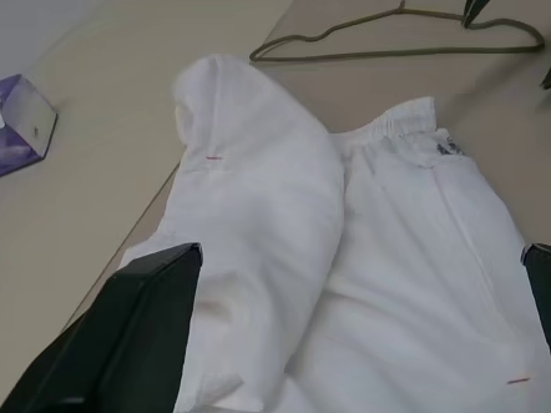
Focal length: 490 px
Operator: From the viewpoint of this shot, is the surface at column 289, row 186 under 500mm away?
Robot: yes
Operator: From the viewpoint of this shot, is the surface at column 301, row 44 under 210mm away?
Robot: no
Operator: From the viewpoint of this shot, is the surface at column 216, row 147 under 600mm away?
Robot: yes
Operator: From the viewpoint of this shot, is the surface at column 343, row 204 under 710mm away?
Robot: yes
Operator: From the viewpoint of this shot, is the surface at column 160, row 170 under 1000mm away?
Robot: yes
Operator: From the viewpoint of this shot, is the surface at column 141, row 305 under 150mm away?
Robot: yes
